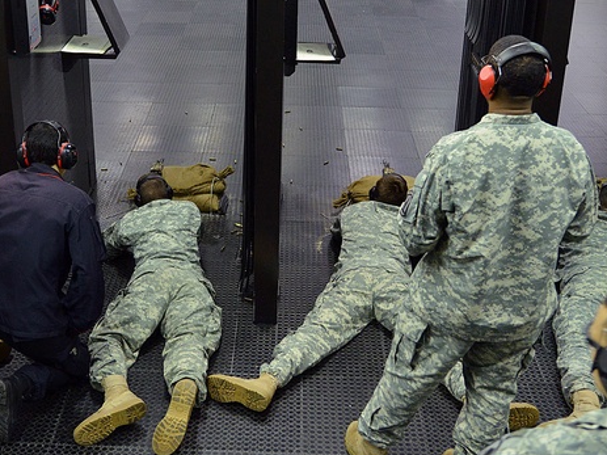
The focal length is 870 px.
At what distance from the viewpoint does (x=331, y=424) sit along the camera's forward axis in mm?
4076

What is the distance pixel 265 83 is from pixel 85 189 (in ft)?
7.70

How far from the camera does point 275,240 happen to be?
460 cm

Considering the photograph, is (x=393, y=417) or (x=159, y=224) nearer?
(x=393, y=417)

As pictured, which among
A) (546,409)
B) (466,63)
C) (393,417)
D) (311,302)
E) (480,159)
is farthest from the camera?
(466,63)

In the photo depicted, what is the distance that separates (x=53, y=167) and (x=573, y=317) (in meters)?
2.58

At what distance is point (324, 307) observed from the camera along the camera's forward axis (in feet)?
14.8

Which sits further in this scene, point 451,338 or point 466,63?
point 466,63

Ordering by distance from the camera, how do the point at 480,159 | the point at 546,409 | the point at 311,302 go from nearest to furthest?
the point at 480,159 < the point at 546,409 < the point at 311,302

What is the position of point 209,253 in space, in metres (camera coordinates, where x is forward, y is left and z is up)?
(5.46, 0.59, -0.16)

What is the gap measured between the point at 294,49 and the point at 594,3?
8.68m

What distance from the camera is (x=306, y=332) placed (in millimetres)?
4357

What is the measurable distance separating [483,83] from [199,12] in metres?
8.06

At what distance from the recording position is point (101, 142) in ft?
22.9

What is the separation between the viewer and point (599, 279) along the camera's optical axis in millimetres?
4496

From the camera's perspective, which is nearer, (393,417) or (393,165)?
(393,417)

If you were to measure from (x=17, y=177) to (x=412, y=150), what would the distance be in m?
3.94

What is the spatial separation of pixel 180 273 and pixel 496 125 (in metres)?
2.12

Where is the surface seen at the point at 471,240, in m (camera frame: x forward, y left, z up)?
(3.05, -0.58, -0.04)

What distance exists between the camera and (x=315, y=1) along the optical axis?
11192 mm

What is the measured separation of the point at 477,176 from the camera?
116 inches

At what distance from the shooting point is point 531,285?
3.11 meters

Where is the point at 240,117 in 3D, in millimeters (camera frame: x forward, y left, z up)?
(7536, 549, 960)
